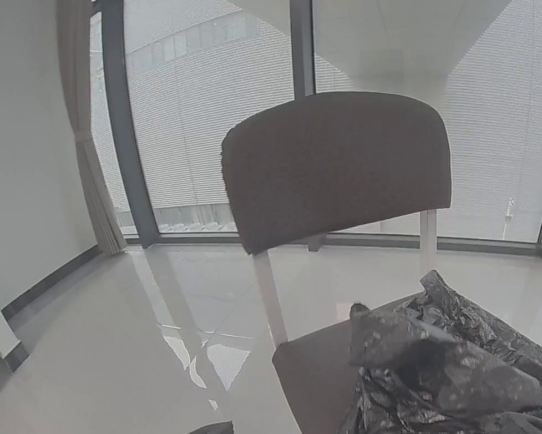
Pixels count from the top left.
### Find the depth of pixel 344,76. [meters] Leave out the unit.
1.5

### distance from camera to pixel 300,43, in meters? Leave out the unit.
1.5

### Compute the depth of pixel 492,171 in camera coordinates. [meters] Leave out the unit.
1.3

